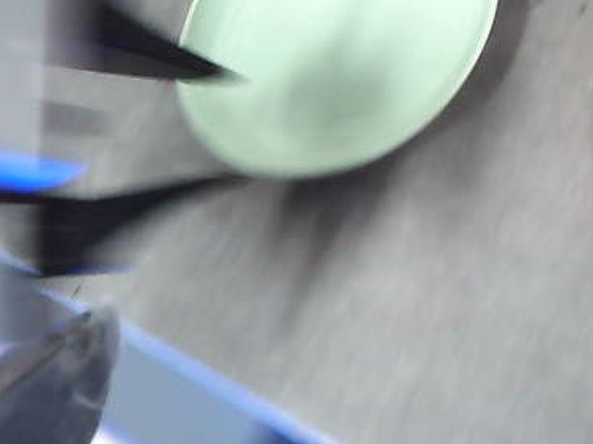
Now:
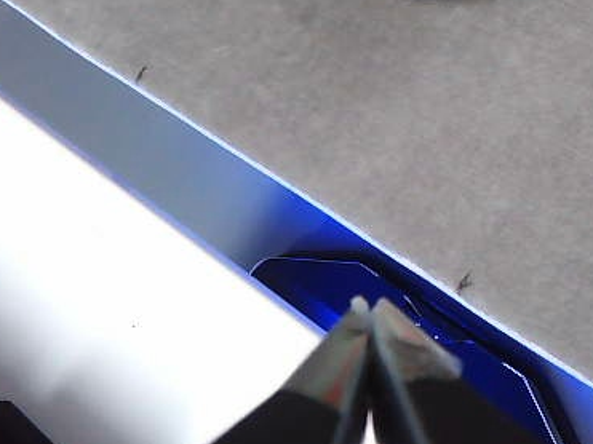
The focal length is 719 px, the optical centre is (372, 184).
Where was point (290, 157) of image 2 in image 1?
[213, 349]
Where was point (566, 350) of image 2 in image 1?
out of view
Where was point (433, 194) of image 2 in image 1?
[347, 369]
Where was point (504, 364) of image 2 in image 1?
out of view
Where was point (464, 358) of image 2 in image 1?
out of view
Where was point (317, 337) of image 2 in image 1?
out of view
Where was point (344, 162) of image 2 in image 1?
[263, 347]
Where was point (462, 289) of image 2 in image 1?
out of view
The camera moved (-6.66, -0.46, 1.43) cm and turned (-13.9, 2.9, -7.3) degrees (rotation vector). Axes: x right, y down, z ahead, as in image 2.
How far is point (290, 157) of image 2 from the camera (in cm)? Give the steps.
In image 1: (213, 349)
Lens distortion: small
Without the rotation = (213, 349) rotated by (13.9, -2.9, 7.3) degrees = (170, 150)
Parallax in x = 170 - 290 = -120 px
Pixels from centre = 170 - 372 = -202 px
Depth = (focal length * move right - pixels from centre * move ahead) / parallax = (719 * (-6.66) - (-202) * 1.43) / (-120) = (-4788.54 - (-288.86)) / (-120) = -4499.68 / (-120) = 37.5 cm
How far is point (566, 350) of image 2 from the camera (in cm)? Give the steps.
In image 1: out of view, so can't triangulate
Depth ~ 31.9 cm
